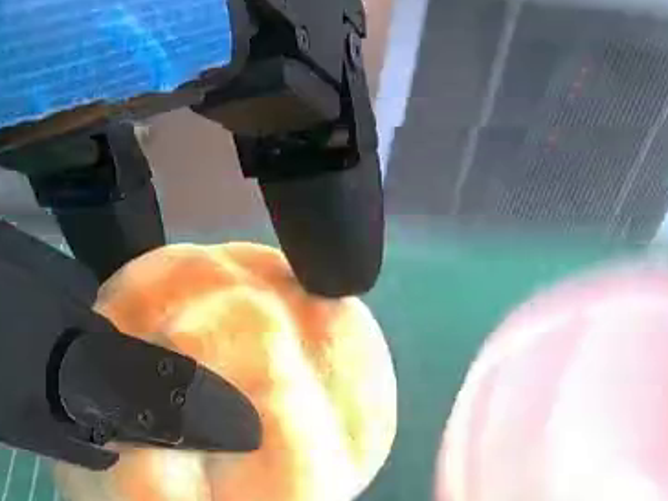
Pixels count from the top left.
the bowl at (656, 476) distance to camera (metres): 0.247
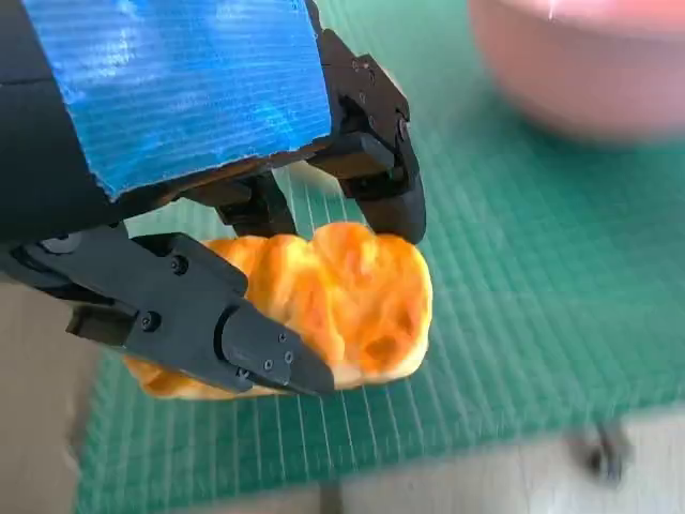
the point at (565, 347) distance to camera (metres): 0.186
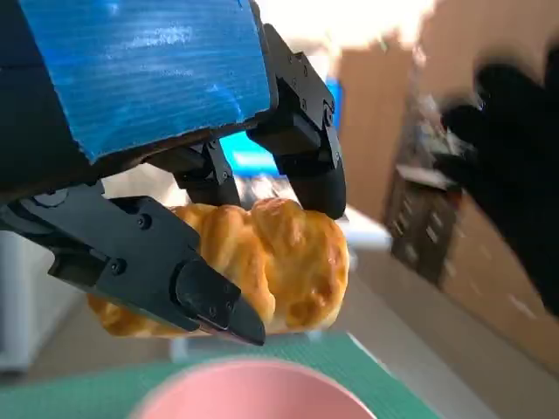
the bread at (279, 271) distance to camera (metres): 0.144
